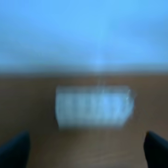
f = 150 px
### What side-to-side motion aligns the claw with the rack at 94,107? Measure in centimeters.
right 1.1

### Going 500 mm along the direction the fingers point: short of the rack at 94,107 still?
No.

